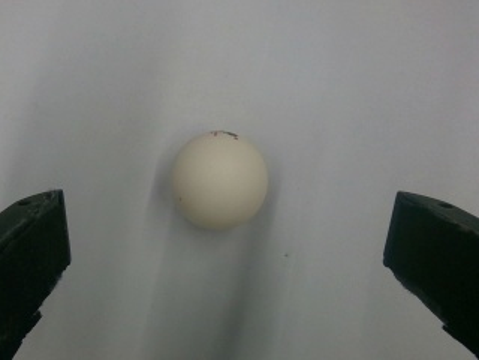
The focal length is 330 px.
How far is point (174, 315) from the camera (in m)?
0.150
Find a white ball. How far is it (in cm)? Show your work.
Location: (220, 173)
Edge pixels: (220, 131), (220, 228)
Size in the image = 228 - 131 = 97 px
Physical size ≈ 3.8 cm
Depth = focal length * physical size / size in the image = 330 * 3.8 / 97 = 12.9 cm
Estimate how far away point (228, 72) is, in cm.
16.6
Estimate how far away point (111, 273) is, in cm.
15.5
